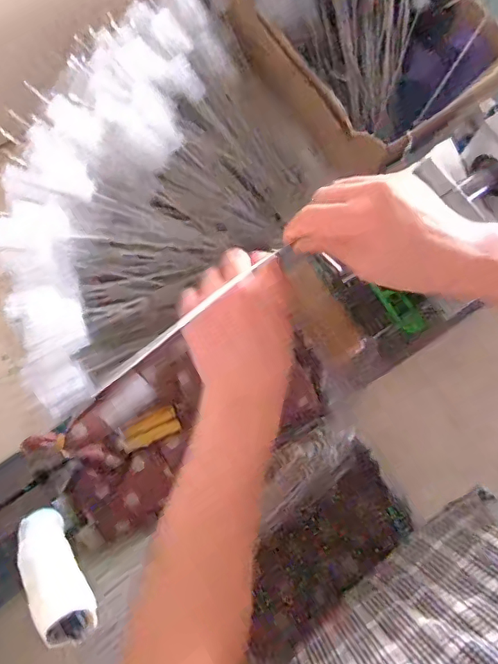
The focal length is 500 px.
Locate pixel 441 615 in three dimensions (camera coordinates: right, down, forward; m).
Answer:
(0.102, 0.151, 0.268)

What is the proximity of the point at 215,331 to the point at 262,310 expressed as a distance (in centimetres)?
3.5

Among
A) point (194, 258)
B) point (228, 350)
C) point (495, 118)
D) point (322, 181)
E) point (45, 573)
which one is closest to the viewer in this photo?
point (45, 573)

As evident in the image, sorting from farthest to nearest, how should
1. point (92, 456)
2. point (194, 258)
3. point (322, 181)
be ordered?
point (322, 181) → point (194, 258) → point (92, 456)

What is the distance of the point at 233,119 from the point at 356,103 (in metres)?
0.136

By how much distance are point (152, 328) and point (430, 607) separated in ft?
1.026

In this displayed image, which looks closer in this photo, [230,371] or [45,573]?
[45,573]

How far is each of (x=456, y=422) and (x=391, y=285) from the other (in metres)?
0.239

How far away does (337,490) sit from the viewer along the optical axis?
45.0 centimetres

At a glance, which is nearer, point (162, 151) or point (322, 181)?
point (162, 151)

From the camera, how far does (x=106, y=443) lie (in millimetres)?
427

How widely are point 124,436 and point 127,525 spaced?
7.7 cm

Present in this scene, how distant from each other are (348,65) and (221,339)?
1.234ft

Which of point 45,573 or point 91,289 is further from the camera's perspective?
point 91,289

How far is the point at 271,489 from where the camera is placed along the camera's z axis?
1.428 ft

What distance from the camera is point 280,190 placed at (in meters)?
0.539

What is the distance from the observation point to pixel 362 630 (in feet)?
0.949

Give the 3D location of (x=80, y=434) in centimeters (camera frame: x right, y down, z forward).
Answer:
(-14.0, 8.5, 42.0)

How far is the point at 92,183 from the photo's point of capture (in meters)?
0.408

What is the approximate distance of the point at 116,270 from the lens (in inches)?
17.42

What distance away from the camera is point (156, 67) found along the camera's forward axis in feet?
1.450

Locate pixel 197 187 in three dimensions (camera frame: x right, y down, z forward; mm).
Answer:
(-49, -137, 479)

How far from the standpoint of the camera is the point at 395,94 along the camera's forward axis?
533mm
